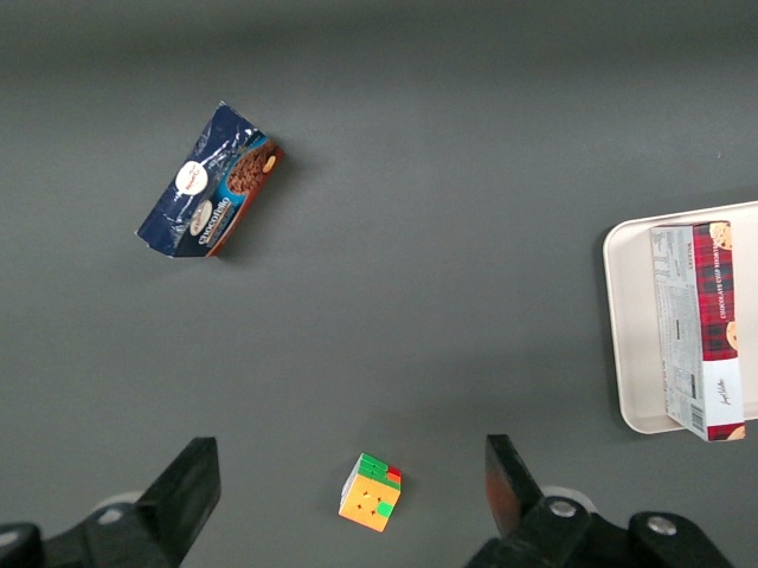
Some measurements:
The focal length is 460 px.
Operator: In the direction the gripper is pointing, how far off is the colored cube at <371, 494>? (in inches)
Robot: 12.8
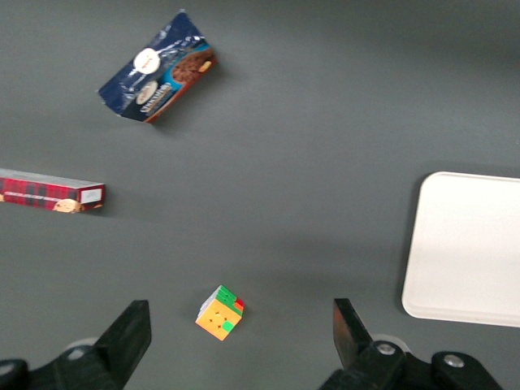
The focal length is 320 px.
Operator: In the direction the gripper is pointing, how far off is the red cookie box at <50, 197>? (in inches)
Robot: 12.3
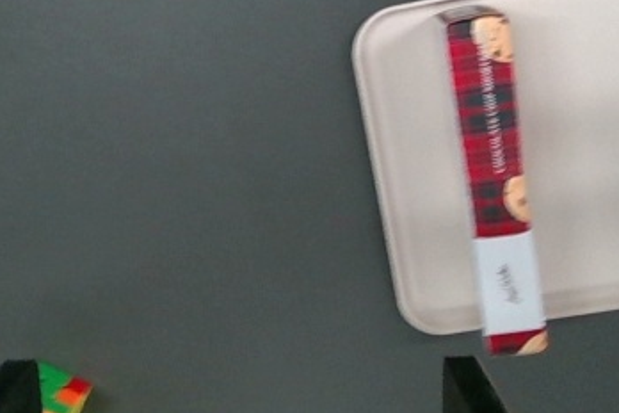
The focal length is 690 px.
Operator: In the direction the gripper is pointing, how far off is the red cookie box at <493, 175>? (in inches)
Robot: 11.1
